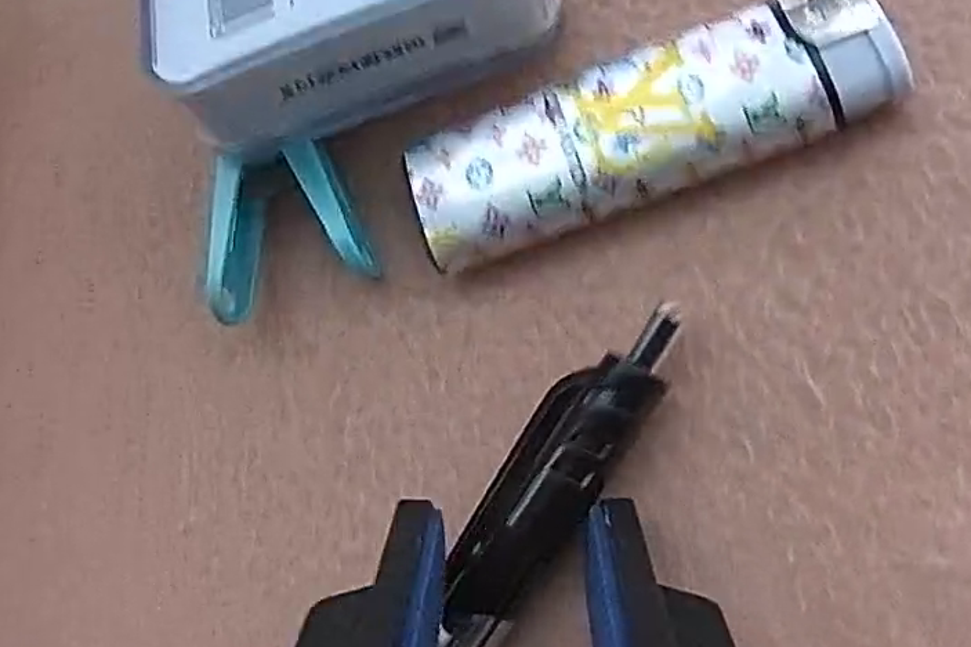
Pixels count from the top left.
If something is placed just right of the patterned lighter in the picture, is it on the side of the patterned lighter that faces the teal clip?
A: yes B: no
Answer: B
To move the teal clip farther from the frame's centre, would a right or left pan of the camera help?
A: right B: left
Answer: A
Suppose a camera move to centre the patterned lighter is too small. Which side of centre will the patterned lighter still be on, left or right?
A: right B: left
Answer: A
